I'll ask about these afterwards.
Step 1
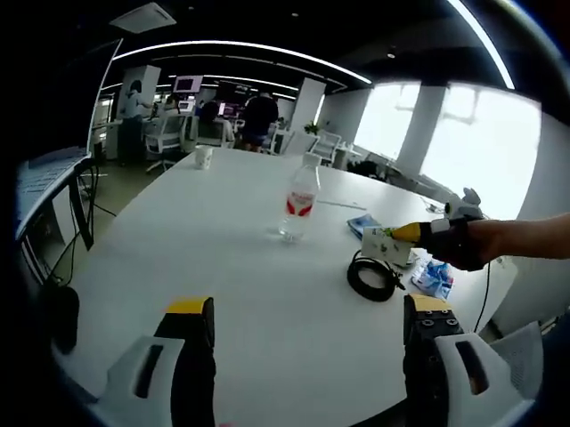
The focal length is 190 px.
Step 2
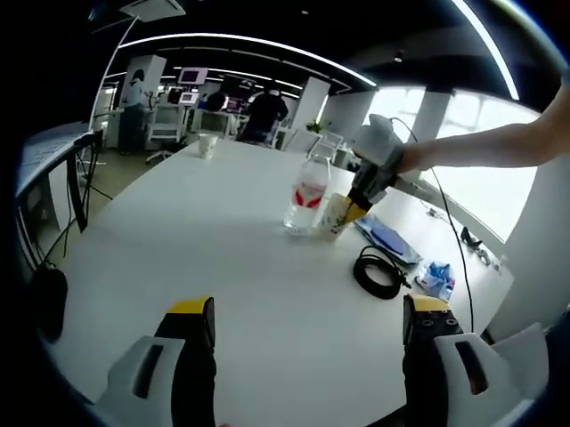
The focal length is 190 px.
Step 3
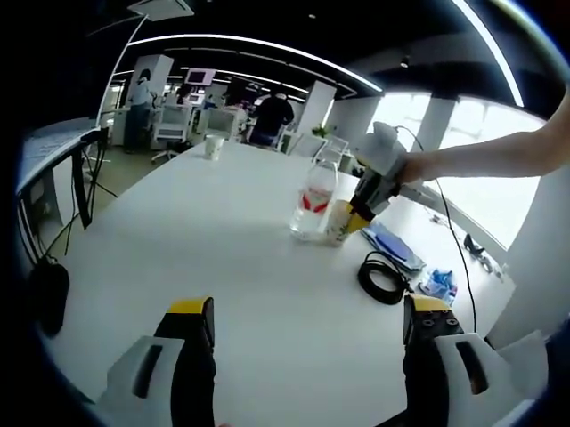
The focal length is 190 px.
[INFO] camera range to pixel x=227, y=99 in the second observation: 262.8 cm
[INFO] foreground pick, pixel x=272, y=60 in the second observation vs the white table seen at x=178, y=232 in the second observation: the white table seen at x=178, y=232 in the second observation
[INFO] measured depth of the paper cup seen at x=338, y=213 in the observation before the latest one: 35.9 cm
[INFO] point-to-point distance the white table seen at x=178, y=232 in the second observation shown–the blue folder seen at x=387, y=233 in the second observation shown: 49.8 cm
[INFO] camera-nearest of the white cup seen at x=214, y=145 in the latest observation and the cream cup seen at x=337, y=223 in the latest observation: the cream cup
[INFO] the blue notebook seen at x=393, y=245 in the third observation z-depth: 46.1 cm
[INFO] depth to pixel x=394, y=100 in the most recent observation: 335.4 cm
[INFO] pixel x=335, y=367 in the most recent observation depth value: 15.9 cm
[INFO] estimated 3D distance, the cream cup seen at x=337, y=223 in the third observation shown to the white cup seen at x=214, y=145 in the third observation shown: 50.8 cm
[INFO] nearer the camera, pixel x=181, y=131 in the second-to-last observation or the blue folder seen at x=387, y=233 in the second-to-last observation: the blue folder seen at x=387, y=233 in the second-to-last observation
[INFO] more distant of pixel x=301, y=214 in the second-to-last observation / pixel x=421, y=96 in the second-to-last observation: pixel x=421, y=96 in the second-to-last observation
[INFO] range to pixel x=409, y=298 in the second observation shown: 9.7 cm
